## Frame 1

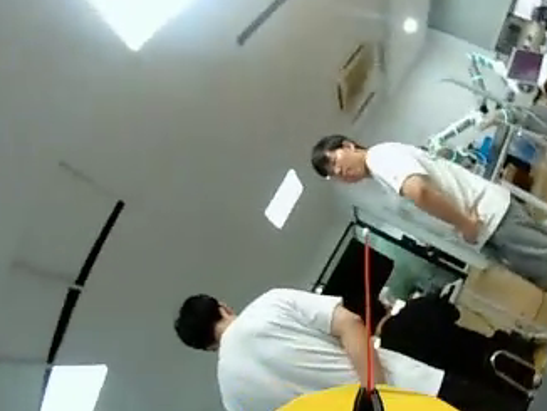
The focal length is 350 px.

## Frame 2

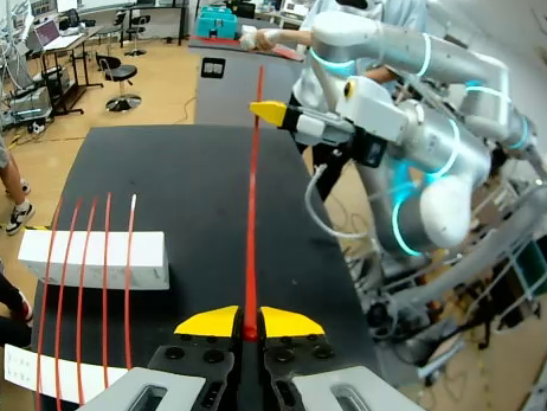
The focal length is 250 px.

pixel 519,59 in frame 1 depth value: 1.77 m
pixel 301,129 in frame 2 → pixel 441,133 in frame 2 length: 0.20 m
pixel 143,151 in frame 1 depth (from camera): 2.03 m
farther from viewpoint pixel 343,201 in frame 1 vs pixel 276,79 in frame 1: pixel 343,201 in frame 1
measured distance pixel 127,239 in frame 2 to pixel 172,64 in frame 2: 3.34 m
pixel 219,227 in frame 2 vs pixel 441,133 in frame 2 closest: pixel 441,133 in frame 2
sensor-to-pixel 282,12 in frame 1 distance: 2.39 m
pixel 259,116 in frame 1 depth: 2.85 m
